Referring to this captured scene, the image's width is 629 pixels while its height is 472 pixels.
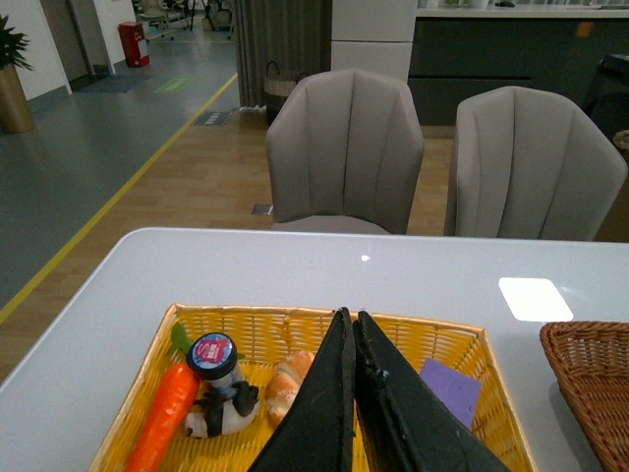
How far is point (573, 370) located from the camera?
46.1 cm

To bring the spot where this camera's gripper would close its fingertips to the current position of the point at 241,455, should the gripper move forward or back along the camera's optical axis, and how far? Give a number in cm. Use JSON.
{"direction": "forward", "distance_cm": 28.8}

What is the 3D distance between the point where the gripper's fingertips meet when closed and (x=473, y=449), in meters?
0.05

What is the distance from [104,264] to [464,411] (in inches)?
24.01

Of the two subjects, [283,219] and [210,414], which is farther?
[283,219]

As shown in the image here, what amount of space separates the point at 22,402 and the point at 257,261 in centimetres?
37.0

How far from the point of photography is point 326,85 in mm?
988

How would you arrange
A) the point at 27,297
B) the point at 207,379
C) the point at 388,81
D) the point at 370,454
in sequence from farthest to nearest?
the point at 27,297 > the point at 388,81 > the point at 207,379 > the point at 370,454

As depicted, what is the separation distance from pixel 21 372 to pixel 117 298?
15.3cm

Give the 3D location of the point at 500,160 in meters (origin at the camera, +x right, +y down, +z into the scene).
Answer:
(0.454, -0.195, 0.945)

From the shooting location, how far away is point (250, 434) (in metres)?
0.41

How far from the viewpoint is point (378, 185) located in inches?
41.14

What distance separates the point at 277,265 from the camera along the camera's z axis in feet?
2.23

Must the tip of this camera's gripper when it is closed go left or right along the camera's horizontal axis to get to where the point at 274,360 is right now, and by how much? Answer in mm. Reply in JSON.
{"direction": "left", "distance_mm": 56}

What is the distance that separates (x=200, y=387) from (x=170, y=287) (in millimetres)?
254

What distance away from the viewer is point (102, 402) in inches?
17.78

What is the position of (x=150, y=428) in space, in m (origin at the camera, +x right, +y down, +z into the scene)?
(-0.152, 0.175, 0.364)

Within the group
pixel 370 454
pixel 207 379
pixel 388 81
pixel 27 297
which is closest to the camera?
pixel 370 454

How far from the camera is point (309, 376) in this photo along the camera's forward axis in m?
0.07

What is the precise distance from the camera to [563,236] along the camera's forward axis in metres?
0.99

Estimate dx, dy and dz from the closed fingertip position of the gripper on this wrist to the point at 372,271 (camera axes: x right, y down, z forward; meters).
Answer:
(0.092, 0.030, 0.561)

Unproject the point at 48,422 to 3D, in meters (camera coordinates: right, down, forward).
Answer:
(-0.296, 0.202, 0.435)

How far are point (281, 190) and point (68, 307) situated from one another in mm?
612

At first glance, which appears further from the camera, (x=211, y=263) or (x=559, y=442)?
(x=211, y=263)

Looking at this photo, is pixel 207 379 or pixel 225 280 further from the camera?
pixel 225 280

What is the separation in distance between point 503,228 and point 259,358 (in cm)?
79.9

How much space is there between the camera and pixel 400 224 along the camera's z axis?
3.520 feet
